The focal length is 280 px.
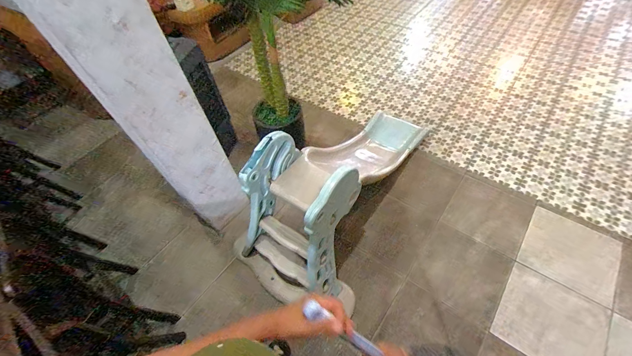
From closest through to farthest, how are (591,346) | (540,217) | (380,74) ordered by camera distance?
(591,346) < (540,217) < (380,74)

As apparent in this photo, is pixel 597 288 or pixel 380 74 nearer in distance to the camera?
pixel 597 288

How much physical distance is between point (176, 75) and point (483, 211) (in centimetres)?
169.5

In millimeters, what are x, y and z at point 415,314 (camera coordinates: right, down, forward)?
(466, 633, 1308)

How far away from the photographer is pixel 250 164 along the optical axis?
3.443 ft

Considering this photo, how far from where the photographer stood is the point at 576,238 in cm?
141.9

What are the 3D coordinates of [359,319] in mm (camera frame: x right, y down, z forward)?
(208, 668, 1327)

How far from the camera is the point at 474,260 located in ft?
4.801

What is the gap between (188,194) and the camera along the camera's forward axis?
1.411 metres

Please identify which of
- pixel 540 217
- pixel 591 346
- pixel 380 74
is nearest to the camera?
pixel 591 346

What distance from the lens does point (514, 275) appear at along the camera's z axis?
4.545 ft

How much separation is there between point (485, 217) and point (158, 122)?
1.719 m

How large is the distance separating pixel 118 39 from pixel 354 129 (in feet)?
5.045

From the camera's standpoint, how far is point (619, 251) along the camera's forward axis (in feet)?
4.425

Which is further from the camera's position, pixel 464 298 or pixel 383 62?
pixel 383 62

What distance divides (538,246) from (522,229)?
0.111 meters

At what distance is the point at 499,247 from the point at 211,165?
1545 mm

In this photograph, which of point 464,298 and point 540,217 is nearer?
point 464,298

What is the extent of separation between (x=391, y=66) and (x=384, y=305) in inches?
80.37

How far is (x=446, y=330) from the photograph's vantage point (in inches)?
49.60

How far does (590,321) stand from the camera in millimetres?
1228

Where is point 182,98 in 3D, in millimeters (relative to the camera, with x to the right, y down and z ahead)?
(-517, -309, 1090)

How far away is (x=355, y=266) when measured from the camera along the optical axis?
1.433 meters
